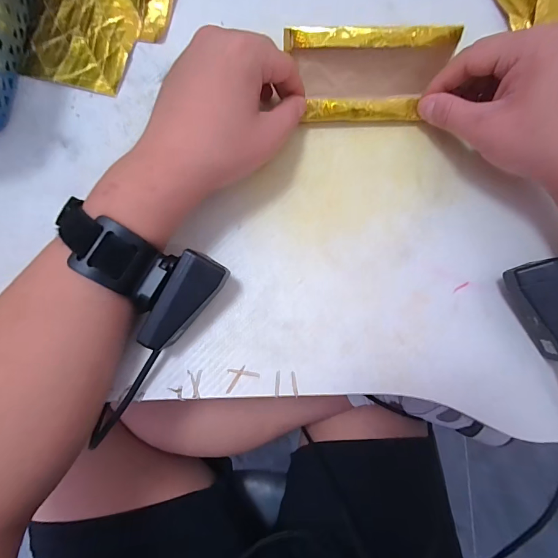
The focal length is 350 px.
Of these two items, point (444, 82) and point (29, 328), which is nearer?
point (29, 328)

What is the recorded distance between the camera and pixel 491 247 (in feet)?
0.882

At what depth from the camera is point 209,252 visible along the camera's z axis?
0.268 m

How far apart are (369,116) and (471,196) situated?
0.337 feet

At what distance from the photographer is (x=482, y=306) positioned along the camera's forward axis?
26.1 cm

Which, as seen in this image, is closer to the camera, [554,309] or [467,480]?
[554,309]

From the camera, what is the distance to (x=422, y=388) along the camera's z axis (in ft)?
0.818

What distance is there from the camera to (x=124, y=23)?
0.307 meters

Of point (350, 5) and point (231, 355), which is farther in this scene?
point (350, 5)

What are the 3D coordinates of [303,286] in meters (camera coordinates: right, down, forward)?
(0.019, 0.006, 0.264)

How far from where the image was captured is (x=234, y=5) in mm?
323

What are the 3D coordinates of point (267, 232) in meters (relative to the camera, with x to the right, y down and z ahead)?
(-0.009, -0.037, 0.275)

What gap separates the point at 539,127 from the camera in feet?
0.699

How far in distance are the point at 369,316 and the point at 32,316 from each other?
21.9 cm

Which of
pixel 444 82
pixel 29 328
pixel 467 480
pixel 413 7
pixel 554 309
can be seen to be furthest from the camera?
pixel 467 480

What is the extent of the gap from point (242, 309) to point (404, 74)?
227 mm

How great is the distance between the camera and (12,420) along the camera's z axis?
0.618 ft

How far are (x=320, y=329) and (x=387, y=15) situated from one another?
29.1cm

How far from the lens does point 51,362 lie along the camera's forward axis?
195 millimetres

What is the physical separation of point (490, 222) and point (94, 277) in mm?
284

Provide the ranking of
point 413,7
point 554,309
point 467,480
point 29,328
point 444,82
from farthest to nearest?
point 467,480 > point 413,7 > point 444,82 > point 554,309 > point 29,328

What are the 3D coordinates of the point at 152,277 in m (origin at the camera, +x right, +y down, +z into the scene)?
(-0.082, -0.001, 0.225)

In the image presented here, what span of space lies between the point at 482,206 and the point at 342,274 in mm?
123
